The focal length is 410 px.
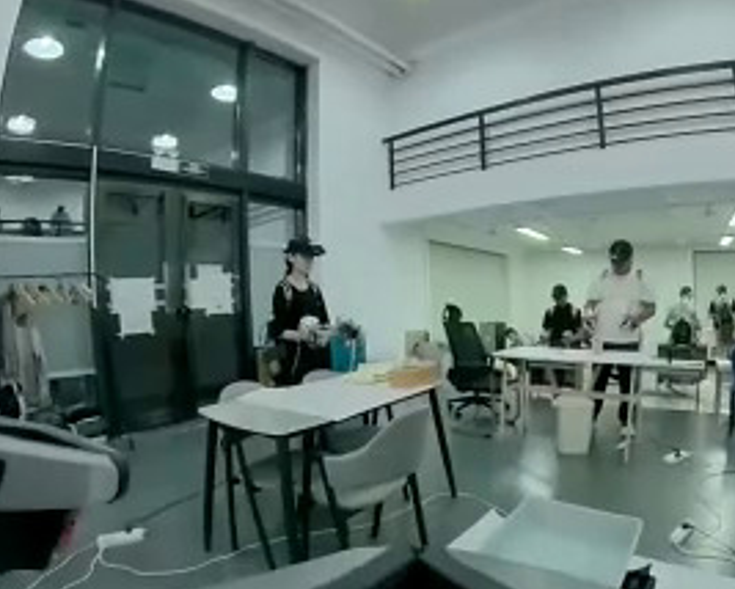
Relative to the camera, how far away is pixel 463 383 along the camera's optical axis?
371.0 cm

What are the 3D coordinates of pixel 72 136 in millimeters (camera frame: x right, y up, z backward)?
(-2958, 1622, -3739)

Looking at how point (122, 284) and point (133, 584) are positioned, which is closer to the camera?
point (133, 584)

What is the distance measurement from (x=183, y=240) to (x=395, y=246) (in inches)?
126.79

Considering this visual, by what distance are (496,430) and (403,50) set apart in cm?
584.2

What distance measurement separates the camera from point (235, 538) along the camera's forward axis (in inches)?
73.38

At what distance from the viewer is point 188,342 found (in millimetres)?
4460

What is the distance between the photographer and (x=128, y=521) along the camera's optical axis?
2.125 m

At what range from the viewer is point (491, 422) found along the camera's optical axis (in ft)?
12.583

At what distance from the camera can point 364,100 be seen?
6273 millimetres

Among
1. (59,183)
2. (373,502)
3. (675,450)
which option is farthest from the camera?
(59,183)

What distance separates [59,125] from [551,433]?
219.11 inches

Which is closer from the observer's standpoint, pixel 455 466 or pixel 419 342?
pixel 455 466

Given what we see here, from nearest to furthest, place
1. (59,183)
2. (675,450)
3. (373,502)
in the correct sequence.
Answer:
(373,502), (675,450), (59,183)

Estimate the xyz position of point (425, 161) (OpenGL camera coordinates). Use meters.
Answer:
(0.824, 1.991, -6.056)

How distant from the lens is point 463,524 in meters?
2.006

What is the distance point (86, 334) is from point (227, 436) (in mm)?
2798

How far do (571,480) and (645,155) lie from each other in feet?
11.852

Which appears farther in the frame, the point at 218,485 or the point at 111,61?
the point at 111,61

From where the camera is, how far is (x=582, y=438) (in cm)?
276.1

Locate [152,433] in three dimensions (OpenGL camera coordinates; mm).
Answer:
(-2212, -1357, -3918)

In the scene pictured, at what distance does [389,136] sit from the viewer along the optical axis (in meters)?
6.492

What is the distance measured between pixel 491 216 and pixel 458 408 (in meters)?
2.830
